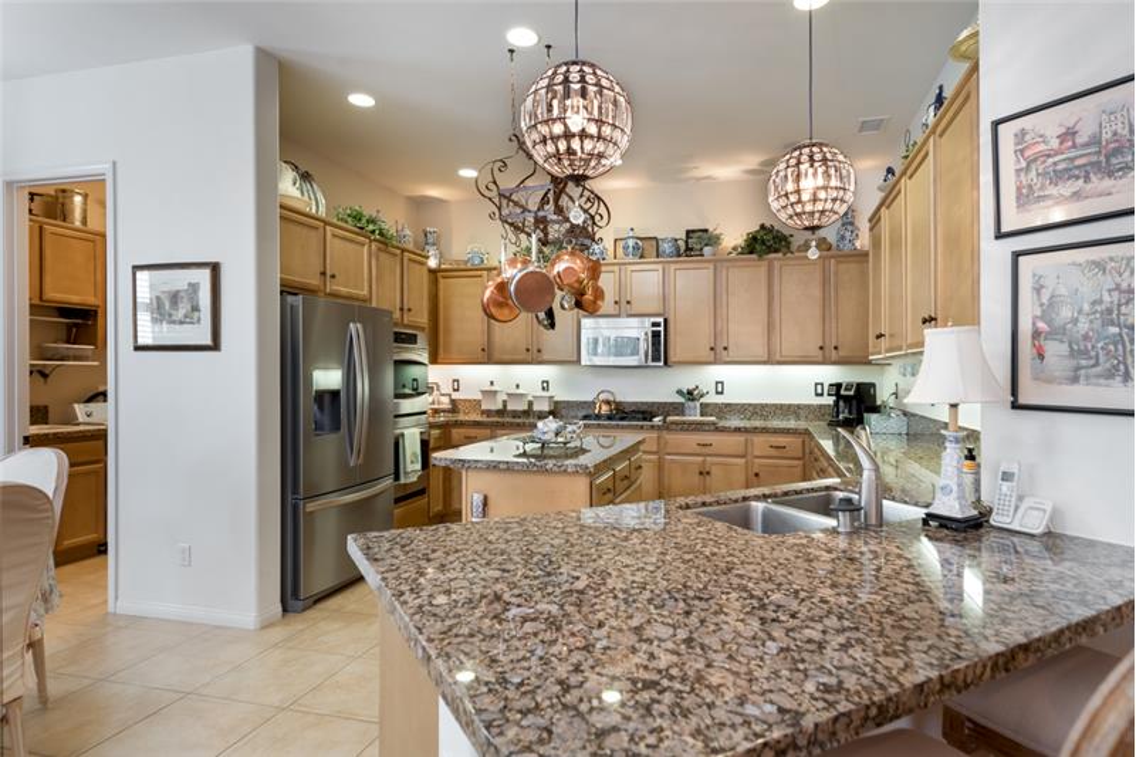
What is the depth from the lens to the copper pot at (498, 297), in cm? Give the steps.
Edges: (490, 280), (508, 323)
Physical span across the line of sight ≈ 23.4 cm
Span in pixels = sqrt((508 - 490)^2 + (323 - 280)^2) = 47 px
Focal length ≈ 590 px
Distance from the camera = focal length * physical span / span in pixels = 590 * 23.4 / 47 = 293.7 cm
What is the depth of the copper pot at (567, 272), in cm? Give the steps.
Edges: (574, 249), (574, 295)
Physical span across the line of sight ≈ 22.6 cm
Span in pixels = 295 - 249 = 46 px
Distance from the camera = focal length * physical span / span in pixels = 590 * 22.6 / 46 = 289.9 cm
